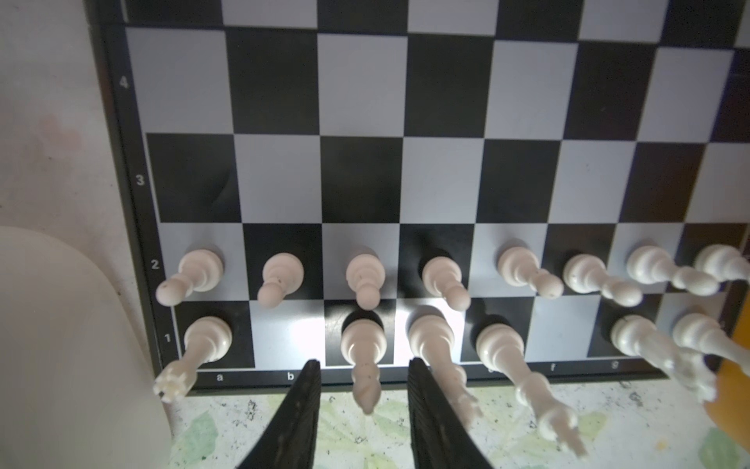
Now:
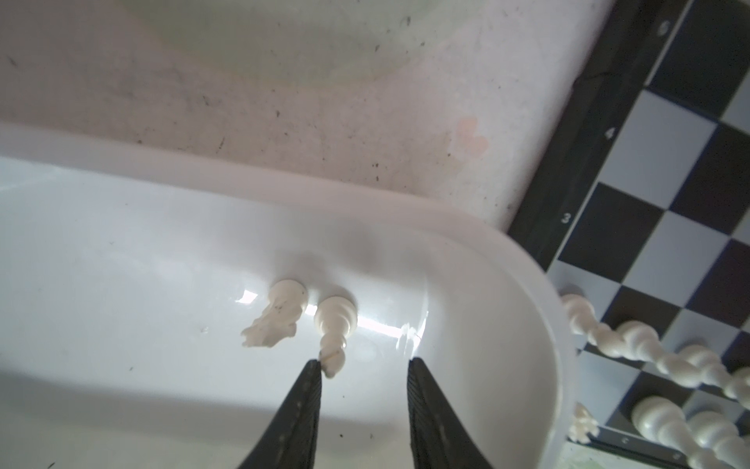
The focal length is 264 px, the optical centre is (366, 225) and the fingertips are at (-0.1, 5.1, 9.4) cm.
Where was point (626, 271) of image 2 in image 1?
[239, 209]
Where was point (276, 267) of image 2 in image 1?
out of view
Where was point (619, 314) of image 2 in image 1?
[266, 253]
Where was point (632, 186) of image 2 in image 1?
[183, 125]
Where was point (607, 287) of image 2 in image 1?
[233, 230]
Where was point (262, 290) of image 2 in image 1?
out of view
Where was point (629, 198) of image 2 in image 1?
[188, 137]
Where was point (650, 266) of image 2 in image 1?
[257, 195]
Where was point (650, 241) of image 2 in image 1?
[240, 170]
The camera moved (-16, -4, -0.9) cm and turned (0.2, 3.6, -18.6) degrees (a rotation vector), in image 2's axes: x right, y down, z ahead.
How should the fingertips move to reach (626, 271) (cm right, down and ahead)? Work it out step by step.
Match in image 1: (239, 209)
Lens distortion: small
Without the rotation = (239, 209) rotated by (-0.2, -3.6, 18.6) degrees = (230, 166)
Parallax in x = 230 - 626 = -396 px
Pixels from centre = 230 - 366 = -136 px
Depth = (focal length · move right - pixels from centre · move ahead) / parallax = (264 · (-16) - (-136) · (-0.9)) / (-396) = (-4224 - 122.4) / (-396) = -4346.4 / (-396) = 11.0 cm
Right of the camera = (x - centre x) · depth / focal length = (626 - 366) · 11.0 / 264 = 10.8 cm
Down from the camera = (y - centre y) · depth / focal length = (271 - 225) · 11.0 / 264 = 1.9 cm
From the fingertips = (right, down, depth) - fingertips = (10.8, 1.9, 11.0) - (-0.1, 5.1, 9.4) = (10.9, -3.2, 1.6) cm
Between the fingers? no
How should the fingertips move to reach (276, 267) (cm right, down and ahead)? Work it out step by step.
Match in image 1: out of view, so can't triangulate
Estimated depth ≈ 11.9 cm
Right of the camera = (x - centre x) · depth / focal length = (276 - 366) · 11.9 / 264 = -4.1 cm
Down from the camera = (y - centre y) · depth / focal length = (267 - 225) · 11.9 / 264 = 1.9 cm
From the fingertips = (right, down, depth) - fingertips = (-4.1, 1.9, 11.9) - (-0.1, 5.1, 9.4) = (-4.0, -3.2, 2.5) cm
Between the fingers? no
